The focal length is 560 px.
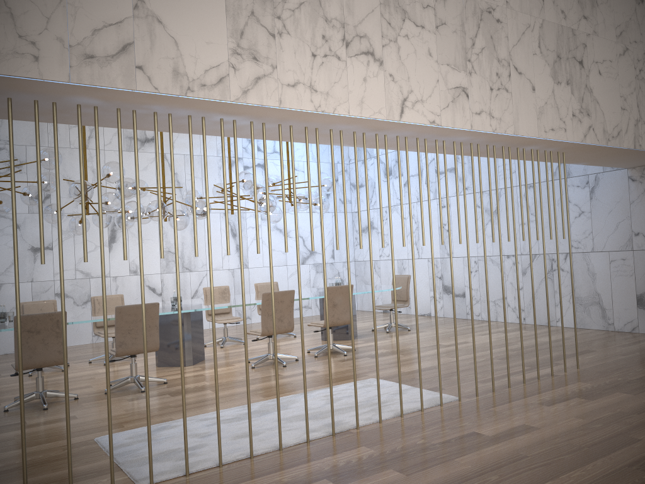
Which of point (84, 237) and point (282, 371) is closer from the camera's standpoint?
point (84, 237)

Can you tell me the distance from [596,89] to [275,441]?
5139 millimetres

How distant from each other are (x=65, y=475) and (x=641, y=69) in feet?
24.5

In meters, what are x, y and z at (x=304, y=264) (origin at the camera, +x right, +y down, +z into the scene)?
(-0.43, 0.54, 13.44)

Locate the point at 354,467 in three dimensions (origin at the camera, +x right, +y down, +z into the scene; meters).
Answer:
(0.22, 1.51, 3.73)

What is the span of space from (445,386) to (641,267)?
14.7 ft

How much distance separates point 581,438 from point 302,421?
2187mm

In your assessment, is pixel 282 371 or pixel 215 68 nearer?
pixel 215 68

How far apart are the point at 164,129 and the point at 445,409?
3393 millimetres

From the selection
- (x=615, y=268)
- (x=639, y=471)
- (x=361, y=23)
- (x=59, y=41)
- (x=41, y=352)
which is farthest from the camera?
(x=615, y=268)

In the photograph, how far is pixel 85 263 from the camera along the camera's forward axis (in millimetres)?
10705

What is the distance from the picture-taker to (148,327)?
6.49m

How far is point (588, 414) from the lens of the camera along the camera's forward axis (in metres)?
4.61

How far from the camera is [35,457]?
4.29 m

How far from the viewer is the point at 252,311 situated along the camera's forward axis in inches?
496

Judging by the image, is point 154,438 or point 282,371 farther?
point 282,371

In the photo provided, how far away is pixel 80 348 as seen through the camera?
10.2 m

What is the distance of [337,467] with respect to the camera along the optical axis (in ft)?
12.3

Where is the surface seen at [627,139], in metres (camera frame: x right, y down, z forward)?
(3.61, -1.21, 6.61)

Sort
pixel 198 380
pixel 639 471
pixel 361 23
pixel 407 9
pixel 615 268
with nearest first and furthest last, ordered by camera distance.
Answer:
pixel 639 471 → pixel 361 23 → pixel 407 9 → pixel 198 380 → pixel 615 268

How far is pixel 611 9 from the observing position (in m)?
6.56

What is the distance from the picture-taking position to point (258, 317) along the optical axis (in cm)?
1268

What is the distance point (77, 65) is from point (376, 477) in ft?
10.1
